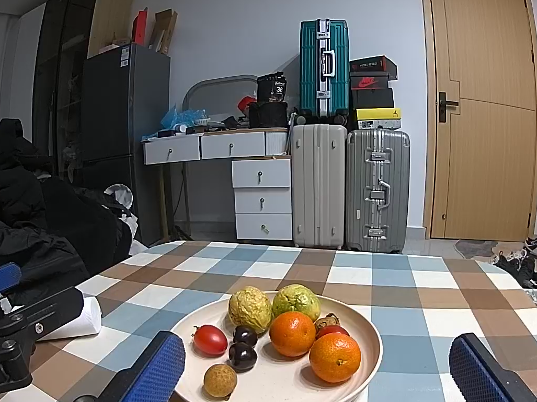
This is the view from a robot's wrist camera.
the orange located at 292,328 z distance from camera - 27.7 cm
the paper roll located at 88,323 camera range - 29.7 cm
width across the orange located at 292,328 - 4.1 cm
